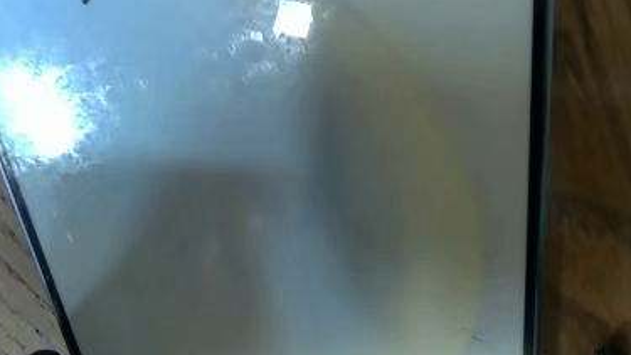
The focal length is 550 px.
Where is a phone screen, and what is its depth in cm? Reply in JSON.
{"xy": [286, 172], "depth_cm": 7.7}
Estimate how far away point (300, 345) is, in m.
0.087
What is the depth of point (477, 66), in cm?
7.1
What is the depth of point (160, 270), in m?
0.083
